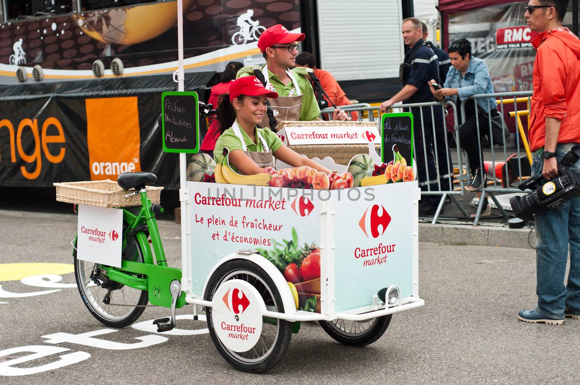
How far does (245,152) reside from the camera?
4562 mm

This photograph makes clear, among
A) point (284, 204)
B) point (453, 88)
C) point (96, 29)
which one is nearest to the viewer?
point (284, 204)

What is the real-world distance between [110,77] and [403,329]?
267 inches

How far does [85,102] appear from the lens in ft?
34.8

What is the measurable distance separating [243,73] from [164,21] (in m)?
4.95

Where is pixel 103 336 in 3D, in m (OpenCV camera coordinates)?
(-1.28, 0.99, 5.15)

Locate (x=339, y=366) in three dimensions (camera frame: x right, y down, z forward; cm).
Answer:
(29, 103, 443)

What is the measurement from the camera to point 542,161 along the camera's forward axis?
528 centimetres

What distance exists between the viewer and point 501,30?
51.8ft

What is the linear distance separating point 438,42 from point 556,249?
1341cm

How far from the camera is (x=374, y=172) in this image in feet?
14.6

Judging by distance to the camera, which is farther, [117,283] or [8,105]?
[8,105]

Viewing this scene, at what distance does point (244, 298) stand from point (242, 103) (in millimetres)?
1206

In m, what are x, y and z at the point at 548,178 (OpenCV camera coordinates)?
(1.78, -0.10, 5.17)

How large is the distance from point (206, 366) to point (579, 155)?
289 cm

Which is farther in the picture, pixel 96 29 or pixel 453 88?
pixel 96 29

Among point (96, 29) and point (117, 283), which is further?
point (96, 29)

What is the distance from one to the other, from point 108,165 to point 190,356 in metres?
6.43

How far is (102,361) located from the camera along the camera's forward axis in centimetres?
461

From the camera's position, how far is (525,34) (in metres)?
15.6

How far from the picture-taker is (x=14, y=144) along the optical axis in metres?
11.5

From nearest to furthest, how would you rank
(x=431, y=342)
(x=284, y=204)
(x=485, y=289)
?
(x=284, y=204) < (x=431, y=342) < (x=485, y=289)

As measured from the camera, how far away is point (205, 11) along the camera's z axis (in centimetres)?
962
